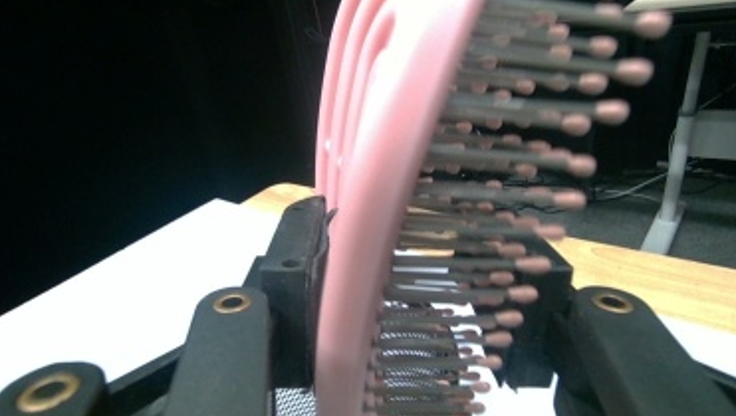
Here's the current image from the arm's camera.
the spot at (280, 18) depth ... 125.3 centimeters.
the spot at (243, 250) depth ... 41.4 centimeters.
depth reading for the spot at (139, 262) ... 42.2 centimeters.
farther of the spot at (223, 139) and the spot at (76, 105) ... The spot at (223, 139).
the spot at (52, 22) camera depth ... 87.8 centimeters.
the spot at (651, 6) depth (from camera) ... 93.4 centimeters.
